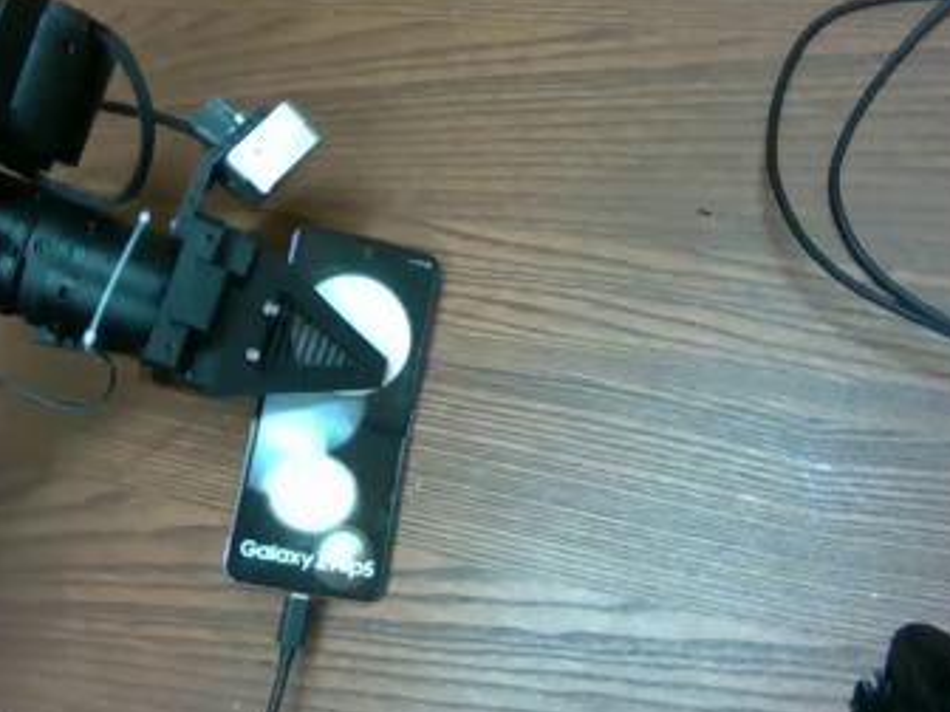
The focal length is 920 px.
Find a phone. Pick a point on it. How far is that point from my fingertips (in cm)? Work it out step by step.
Where the fingertips would meet: pixel (436, 669), depth ≈ 9.5 cm
Phone: pixel (312, 538), depth ≈ 41.2 cm
Forward = object depth − fingertip depth = 41.2 − 9.5 = 31.7 cm
Right of the fingertips ≈ -5.6 cm
Down from the fingertips ≈ 5.7 cm
Total distance = √(forward² + right² + down²) = √(31.7² + (-5.6)² + 5.7²) = 32.7 cm
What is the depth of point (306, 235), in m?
0.449
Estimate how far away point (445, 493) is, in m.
0.418
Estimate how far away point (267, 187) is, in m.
0.392
